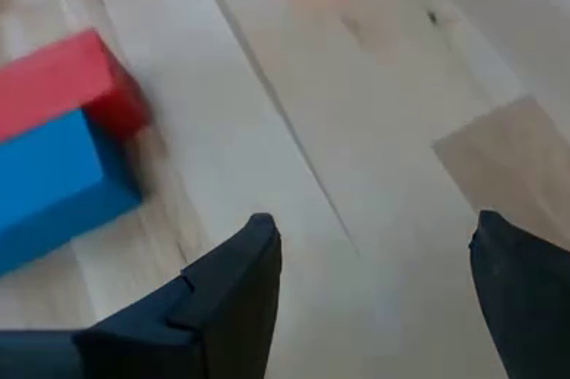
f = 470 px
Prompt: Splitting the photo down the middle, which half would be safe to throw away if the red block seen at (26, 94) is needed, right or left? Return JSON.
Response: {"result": "right"}

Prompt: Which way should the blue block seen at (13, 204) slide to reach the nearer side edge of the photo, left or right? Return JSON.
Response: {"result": "left"}

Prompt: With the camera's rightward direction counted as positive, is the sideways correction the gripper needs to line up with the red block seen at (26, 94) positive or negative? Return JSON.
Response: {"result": "negative"}

